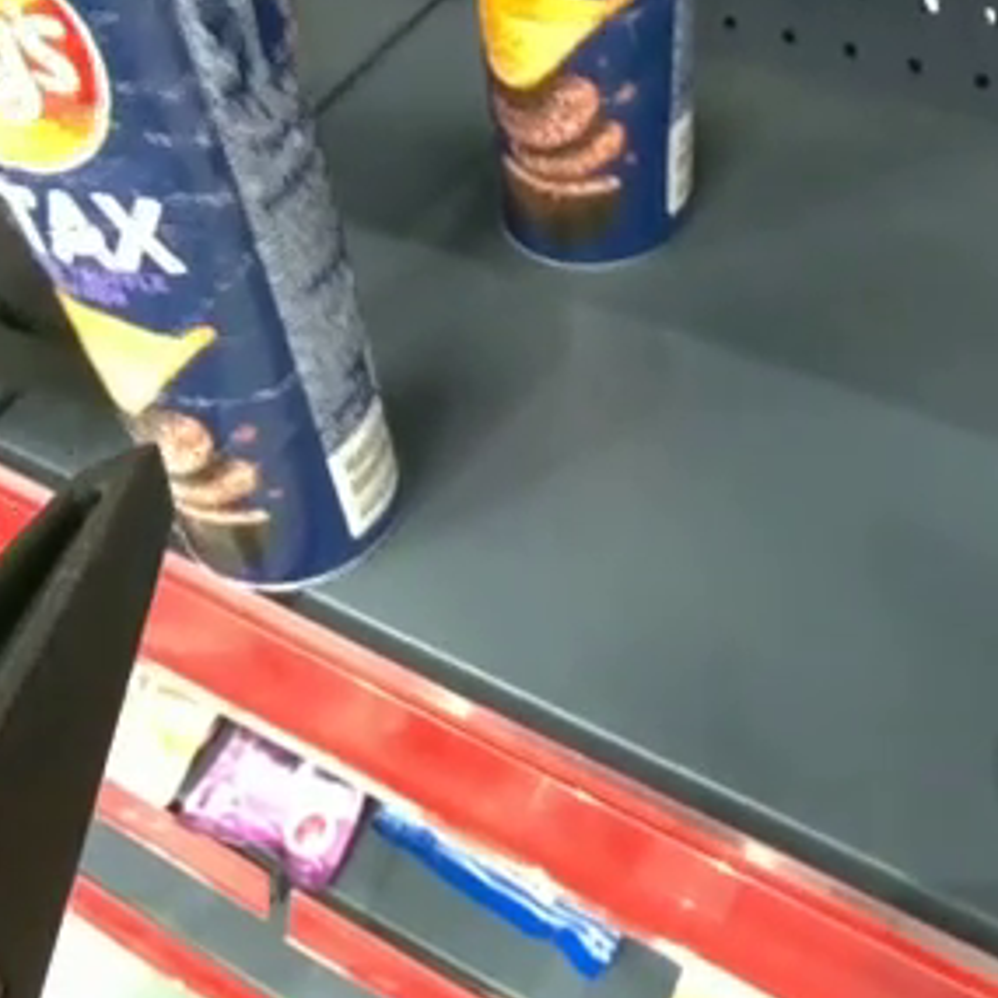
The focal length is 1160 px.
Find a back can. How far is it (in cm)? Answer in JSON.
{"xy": [96, 19], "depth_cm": 18.2}
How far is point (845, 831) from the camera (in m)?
0.264
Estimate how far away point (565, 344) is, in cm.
36.6
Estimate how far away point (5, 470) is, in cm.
35.6
